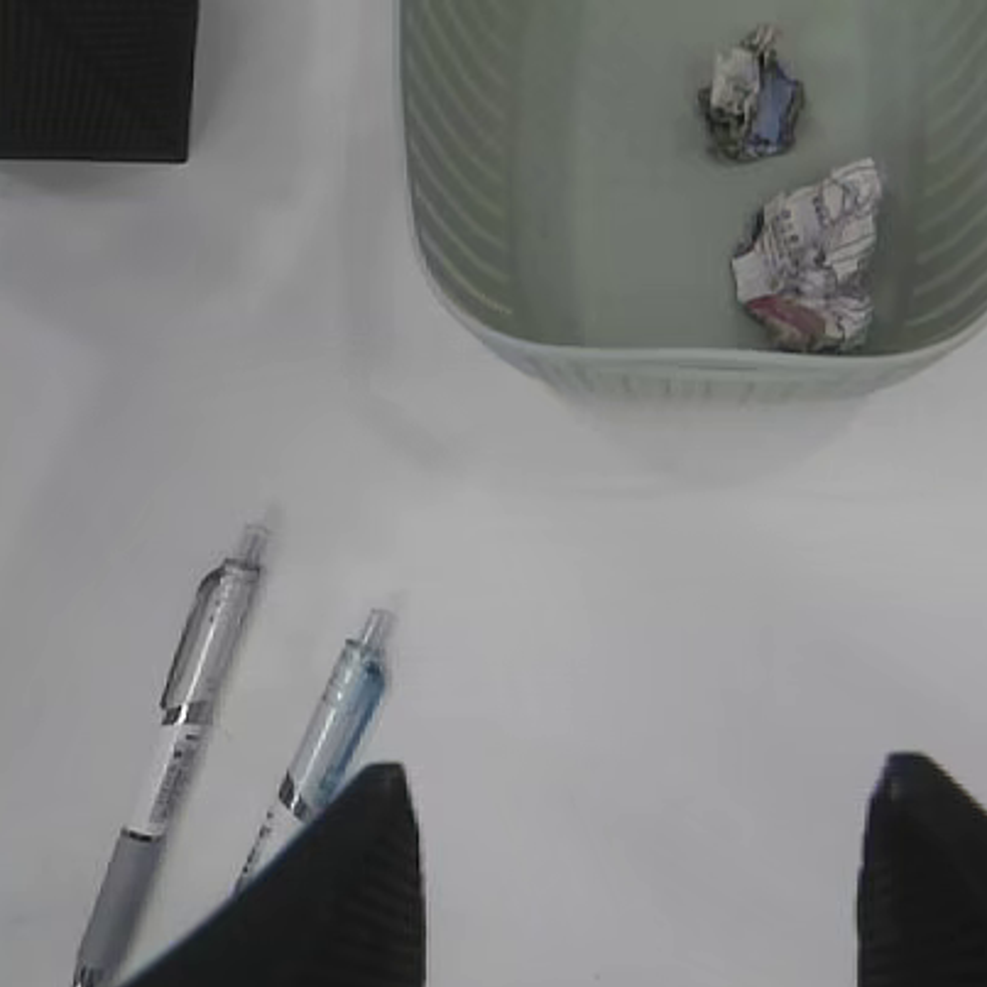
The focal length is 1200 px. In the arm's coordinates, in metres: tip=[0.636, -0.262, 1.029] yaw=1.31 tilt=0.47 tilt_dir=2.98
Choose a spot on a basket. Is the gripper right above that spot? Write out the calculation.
Basket: pixel (471, 268)
Where the gripper would land: (659, 656)
Gap right in the image ~ -0.049 m
Gap up in the image ~ 0.107 m
Image right, in the arm's axes = (cos(yaw), sin(yaw)) = (cos(1.31), sin(1.31)) = (0.258, 0.966)
Image up, in the arm's axes = (-sin(yaw), cos(yaw)) = (-0.966, 0.258)
Move = gap right * image right + gap up * image up = -0.049 * (0.258, 0.966) + 0.107 * (-0.966, 0.258) = (-0.116, -0.020) m
Goal = tip + move = (0.636, -0.262) + (-0.116, -0.020) = (0.520, -0.282) m
Distance to move = sqrt((-0.116)**2 + (-0.020)**2) = 0.118 m
Lined up (within 0.02 m)? 0.118 >= 0.02, so no
